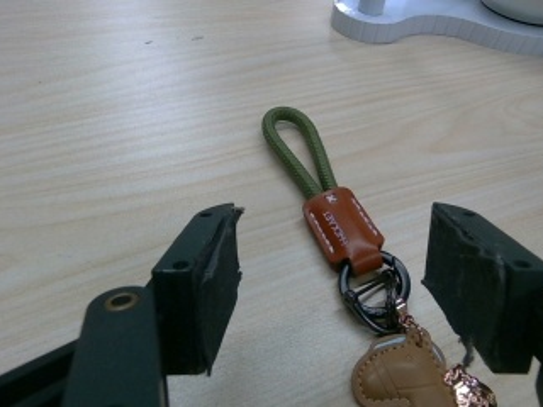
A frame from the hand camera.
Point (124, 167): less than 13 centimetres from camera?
no
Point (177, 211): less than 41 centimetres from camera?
yes
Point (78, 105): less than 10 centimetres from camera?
no
